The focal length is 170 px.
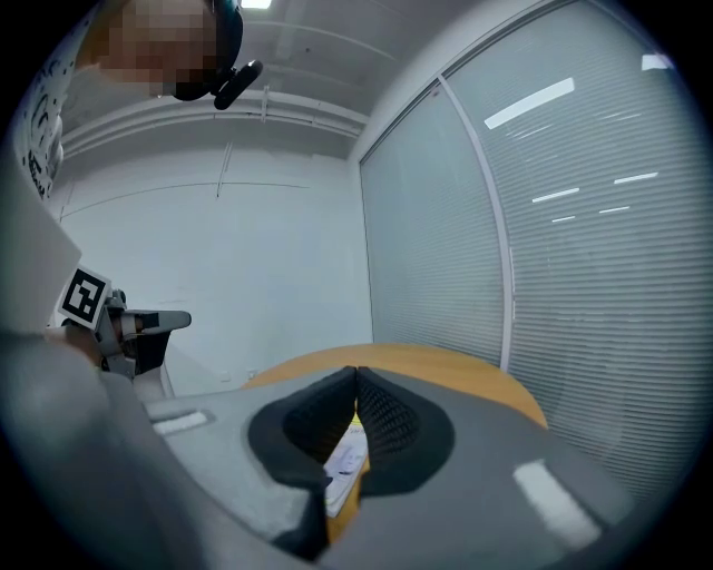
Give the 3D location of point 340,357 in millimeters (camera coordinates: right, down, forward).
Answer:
(-90, 372, 803)

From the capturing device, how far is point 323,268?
5.356 feet

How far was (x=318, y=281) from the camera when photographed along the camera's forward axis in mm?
1600

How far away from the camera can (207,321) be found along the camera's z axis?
1.15 meters

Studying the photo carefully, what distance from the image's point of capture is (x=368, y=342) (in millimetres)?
1538

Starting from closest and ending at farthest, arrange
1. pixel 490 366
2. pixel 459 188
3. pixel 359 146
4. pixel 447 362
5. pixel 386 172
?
pixel 490 366 → pixel 447 362 → pixel 459 188 → pixel 386 172 → pixel 359 146

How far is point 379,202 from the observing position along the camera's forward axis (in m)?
1.36

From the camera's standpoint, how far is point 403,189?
42.84 inches

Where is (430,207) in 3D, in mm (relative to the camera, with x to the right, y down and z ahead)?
(431, -456, 909)

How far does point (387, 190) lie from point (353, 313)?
119.4 centimetres

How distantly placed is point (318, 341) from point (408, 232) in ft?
4.10

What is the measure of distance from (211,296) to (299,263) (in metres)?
0.85

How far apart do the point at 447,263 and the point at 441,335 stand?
409 mm

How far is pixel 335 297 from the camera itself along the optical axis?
1664 mm

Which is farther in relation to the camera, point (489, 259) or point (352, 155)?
point (352, 155)

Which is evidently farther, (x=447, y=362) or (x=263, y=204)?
(x=263, y=204)

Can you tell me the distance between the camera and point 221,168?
48.01 inches
